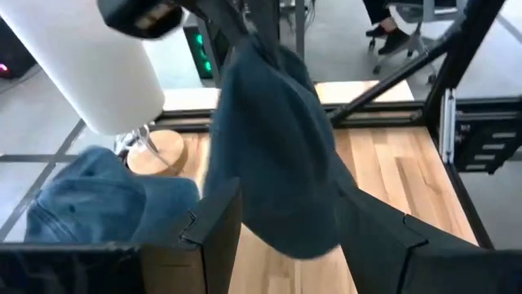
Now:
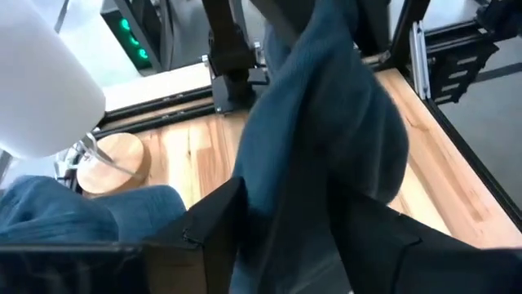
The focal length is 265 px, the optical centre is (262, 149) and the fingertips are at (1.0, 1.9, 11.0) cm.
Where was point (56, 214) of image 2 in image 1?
[108, 177]
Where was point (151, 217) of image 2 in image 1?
[172, 200]
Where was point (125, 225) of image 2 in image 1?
[152, 200]
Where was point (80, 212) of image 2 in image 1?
[124, 180]
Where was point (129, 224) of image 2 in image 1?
[155, 200]
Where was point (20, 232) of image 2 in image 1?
[83, 183]
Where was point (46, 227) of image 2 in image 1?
[100, 185]
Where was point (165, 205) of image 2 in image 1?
[186, 194]
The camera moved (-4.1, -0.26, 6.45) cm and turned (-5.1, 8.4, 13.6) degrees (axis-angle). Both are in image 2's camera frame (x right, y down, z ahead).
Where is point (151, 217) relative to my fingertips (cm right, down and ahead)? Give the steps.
Same point in image 1: (172, 200)
Lens distortion: small, but there's too little parallax to triangulate reliably
Estimated depth: about 29.8 cm
Right of the camera = (x - centre x) * depth / focal length = (151 - 262) * 29.8 / 265 = -12.5 cm
Down from the camera = (y - centre y) * depth / focal length = (217 - 149) * 29.8 / 265 = 7.6 cm
Offset = (right, down, depth) - fingertips = (-12.5, 7.6, 29.8) - (1.0, 1.9, 11.0) = (-13.5, 5.7, 18.8) cm
Between the fingers? no
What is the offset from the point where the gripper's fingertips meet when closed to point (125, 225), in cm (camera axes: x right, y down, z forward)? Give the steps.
Same point in image 1: (152, 200)
Lens distortion: small
With the camera's turn undone = (152, 200) rotated by (5.1, -8.4, -13.6) degrees = (120, 209)
Disparity in y = 209 - 225 = -16 px
Pixels from centre = 209 - 149 = 60 px
Depth = (focal length * move down - pixels from centre * move ahead) / disparity = (265 * (-0.26) - 60 * 6.45) / (-16) = (-68.9 - 387) / (-16) = -455.9 / (-16) = 28.5 cm
Right of the camera: about -15.0 cm
Down from the camera: about 8.3 cm
Offset = (right, down, depth) - fingertips = (-15.0, 8.3, 28.5) - (1.0, 1.9, 11.0) = (-16.0, 6.4, 17.5) cm
Between the fingers? no
